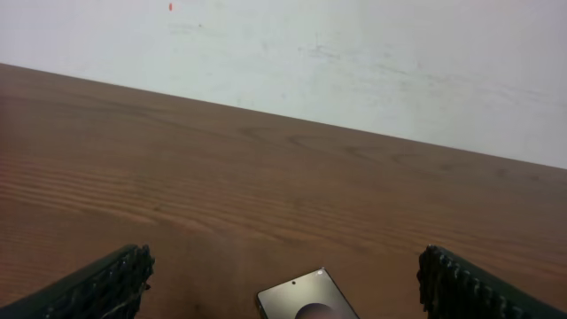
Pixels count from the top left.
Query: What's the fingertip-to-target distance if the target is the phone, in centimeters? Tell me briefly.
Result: That's about 19.2cm.
